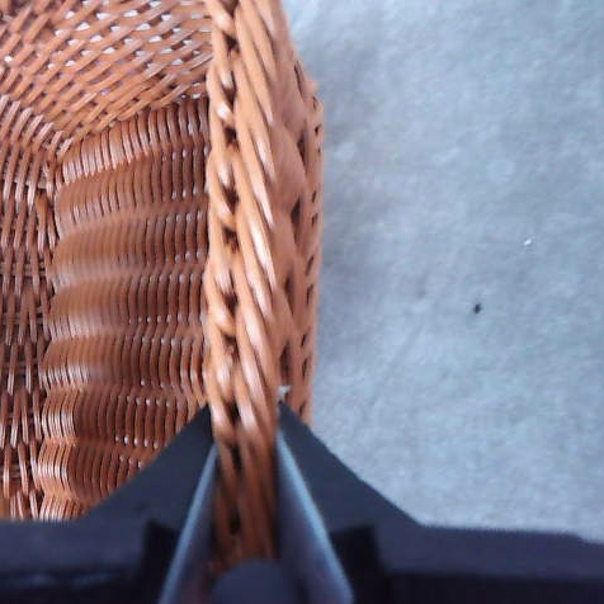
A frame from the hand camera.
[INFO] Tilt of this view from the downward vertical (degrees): 30°
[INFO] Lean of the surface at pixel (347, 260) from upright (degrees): 90°
